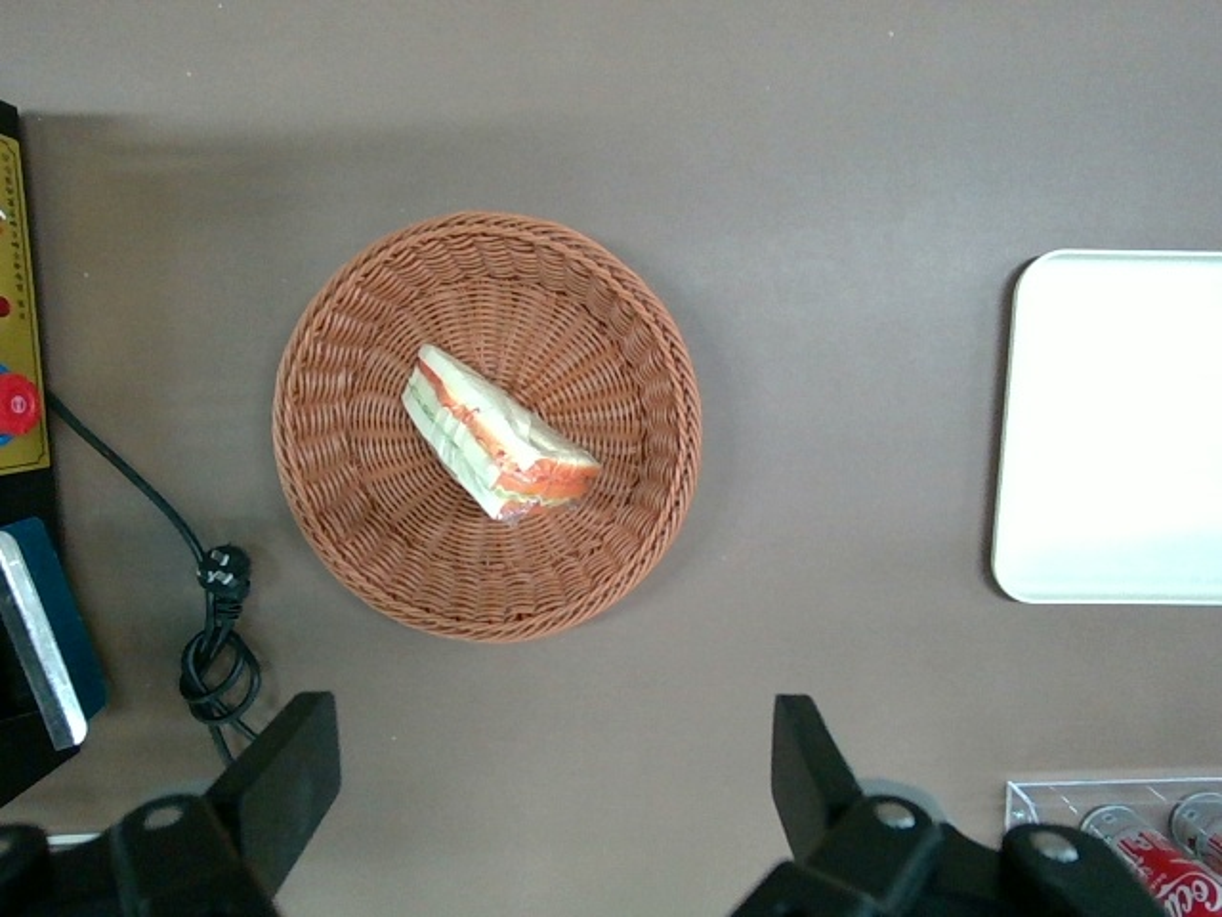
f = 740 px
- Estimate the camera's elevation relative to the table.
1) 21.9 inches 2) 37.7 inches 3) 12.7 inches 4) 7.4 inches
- 1) 21.9 inches
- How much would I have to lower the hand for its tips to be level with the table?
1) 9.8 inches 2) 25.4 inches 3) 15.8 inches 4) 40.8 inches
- 3) 15.8 inches
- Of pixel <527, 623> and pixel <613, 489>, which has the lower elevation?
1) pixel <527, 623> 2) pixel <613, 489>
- 2) pixel <613, 489>
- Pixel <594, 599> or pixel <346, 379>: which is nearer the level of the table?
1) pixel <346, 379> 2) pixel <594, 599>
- 1) pixel <346, 379>
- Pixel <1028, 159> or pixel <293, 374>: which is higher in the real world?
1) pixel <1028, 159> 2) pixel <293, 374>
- 2) pixel <293, 374>
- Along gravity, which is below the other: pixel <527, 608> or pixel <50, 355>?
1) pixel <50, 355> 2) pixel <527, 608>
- 1) pixel <50, 355>
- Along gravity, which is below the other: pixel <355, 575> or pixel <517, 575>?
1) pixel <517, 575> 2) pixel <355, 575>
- 1) pixel <517, 575>
